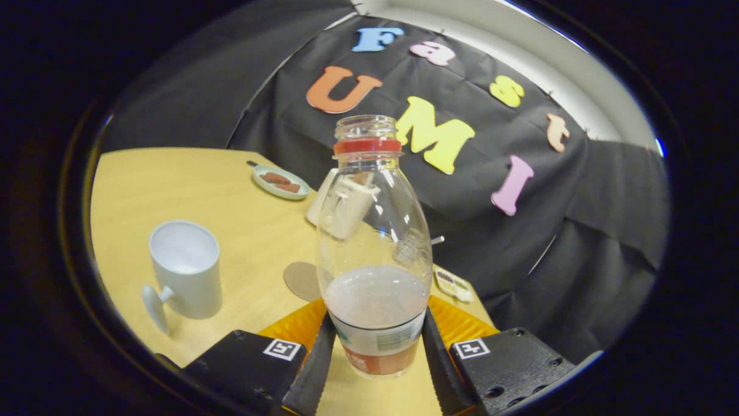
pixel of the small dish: (281,182)
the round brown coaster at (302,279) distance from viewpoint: 288 mm.
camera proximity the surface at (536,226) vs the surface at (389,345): The surface at (389,345).
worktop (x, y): (236,199)
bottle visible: True.
